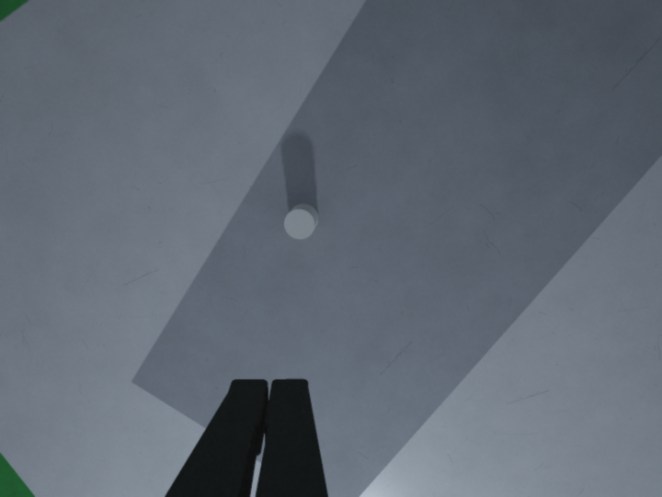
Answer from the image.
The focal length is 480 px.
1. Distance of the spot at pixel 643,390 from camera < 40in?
Yes.
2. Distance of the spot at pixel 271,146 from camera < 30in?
Yes.
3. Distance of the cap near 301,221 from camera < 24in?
Yes.
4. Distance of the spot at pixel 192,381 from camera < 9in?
No.
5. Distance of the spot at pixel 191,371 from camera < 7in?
No.
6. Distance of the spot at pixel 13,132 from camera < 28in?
Yes.
